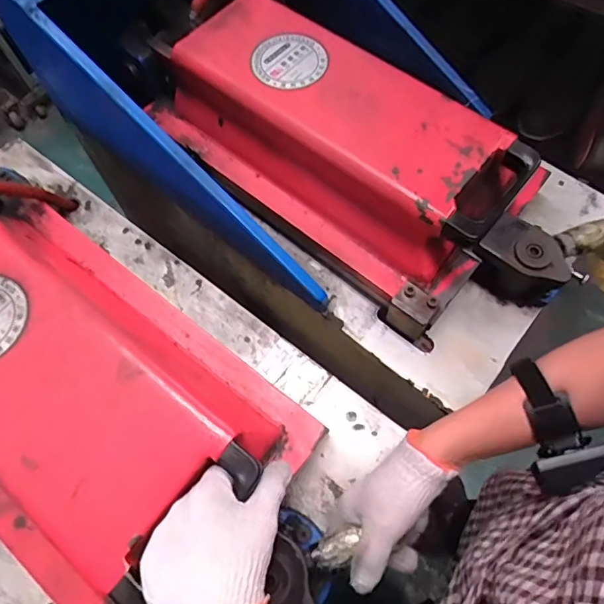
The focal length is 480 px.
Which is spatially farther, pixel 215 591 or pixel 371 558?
pixel 371 558

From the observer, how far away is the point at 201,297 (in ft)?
2.08

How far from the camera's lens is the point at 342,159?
1.842ft

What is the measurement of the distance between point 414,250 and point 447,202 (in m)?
0.07

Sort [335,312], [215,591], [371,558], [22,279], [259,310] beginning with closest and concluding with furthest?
1. [215,591]
2. [371,558]
3. [22,279]
4. [335,312]
5. [259,310]

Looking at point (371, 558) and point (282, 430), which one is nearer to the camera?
point (371, 558)

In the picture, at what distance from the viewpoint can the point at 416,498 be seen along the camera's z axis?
1.421 feet

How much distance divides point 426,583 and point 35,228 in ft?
4.03

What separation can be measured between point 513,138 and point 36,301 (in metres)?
0.55

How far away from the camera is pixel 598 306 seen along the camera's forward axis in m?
1.57

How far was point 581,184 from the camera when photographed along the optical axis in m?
0.69

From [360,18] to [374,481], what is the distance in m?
0.66

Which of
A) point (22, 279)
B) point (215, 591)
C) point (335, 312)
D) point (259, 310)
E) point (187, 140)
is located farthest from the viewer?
point (259, 310)

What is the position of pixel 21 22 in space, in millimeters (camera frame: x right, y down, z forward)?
(-334, -333, 575)

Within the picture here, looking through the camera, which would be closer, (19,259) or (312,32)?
(19,259)

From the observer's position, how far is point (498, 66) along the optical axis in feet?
2.85

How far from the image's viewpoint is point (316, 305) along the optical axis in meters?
0.60

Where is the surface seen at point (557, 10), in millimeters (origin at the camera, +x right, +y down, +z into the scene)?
(331, -378, 609)

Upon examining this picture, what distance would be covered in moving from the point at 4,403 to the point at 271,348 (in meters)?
0.28

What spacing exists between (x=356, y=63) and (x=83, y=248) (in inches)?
16.47

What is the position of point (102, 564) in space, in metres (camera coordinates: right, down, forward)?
(-0.158, 0.209, 0.396)

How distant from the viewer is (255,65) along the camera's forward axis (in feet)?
2.01

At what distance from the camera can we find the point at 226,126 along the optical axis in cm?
65.6
